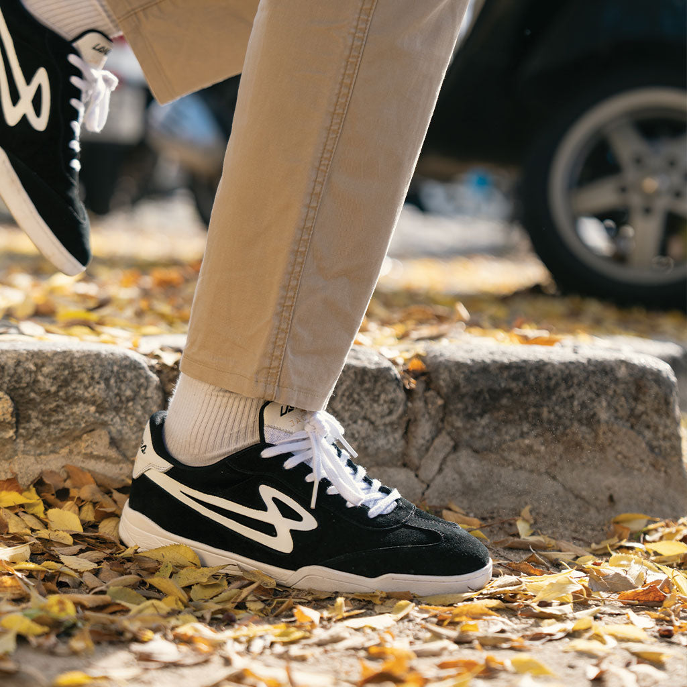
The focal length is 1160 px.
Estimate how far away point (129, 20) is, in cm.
93.9
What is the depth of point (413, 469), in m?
1.13
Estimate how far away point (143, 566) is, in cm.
90.4
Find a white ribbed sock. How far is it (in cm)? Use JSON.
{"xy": [208, 422], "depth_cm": 89.3}
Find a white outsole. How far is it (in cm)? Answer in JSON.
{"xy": [304, 575], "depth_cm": 89.5}
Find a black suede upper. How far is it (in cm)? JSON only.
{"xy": [330, 511], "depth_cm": 89.5}
